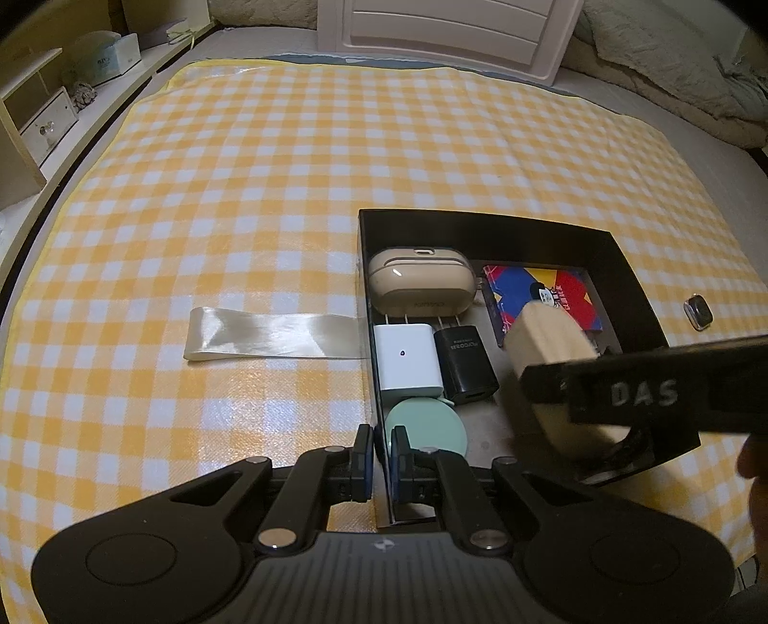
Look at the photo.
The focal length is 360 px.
[request] How long is the earbud case at pixel (x=412, y=280), as best you can tell?
Options: 10.1cm | 6.9cm | 14.8cm | 4.7cm
[reply] 6.9cm
[request] Jaw opening for the earbud case at pixel (x=412, y=280)?
Options: 9.8cm | 4.6cm | 2.1cm
[reply] 4.6cm
[request] The earbud case at pixel (x=412, y=280) — depth?
Options: 36.6cm | 21.8cm | 13.0cm | 7.7cm
[reply] 21.8cm
[request] I want to know how far the box at pixel (x=499, y=425) is from the camera.
Options: 21.9cm | 42.1cm
[reply] 21.9cm
